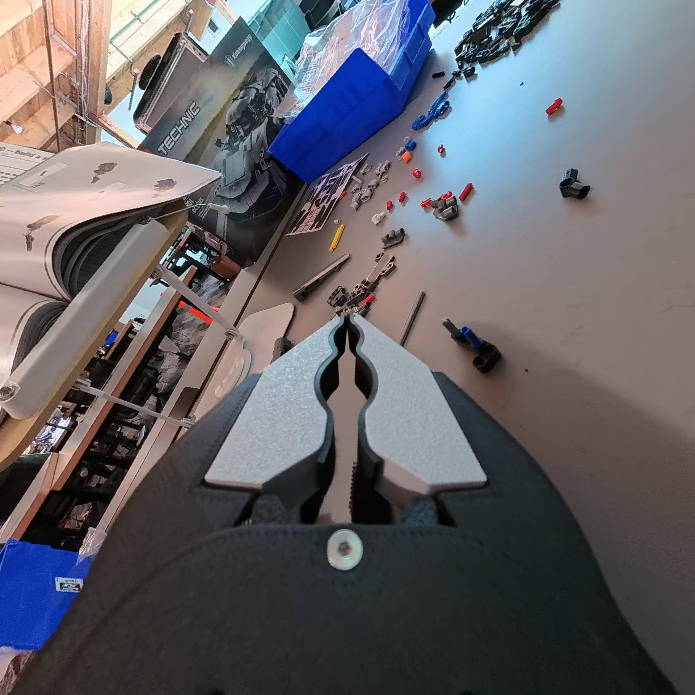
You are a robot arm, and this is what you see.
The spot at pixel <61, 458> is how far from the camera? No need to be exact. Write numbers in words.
One hundred fifty-four centimetres

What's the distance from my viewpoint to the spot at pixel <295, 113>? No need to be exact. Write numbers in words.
Fifty-five centimetres

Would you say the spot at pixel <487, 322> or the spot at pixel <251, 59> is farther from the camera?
The spot at pixel <251, 59>

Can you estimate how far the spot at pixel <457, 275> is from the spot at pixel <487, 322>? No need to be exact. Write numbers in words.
Five centimetres

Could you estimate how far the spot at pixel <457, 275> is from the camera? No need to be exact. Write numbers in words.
Twenty-one centimetres

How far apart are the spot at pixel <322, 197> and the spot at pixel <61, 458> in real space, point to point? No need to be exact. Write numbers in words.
One hundred ninety-eight centimetres

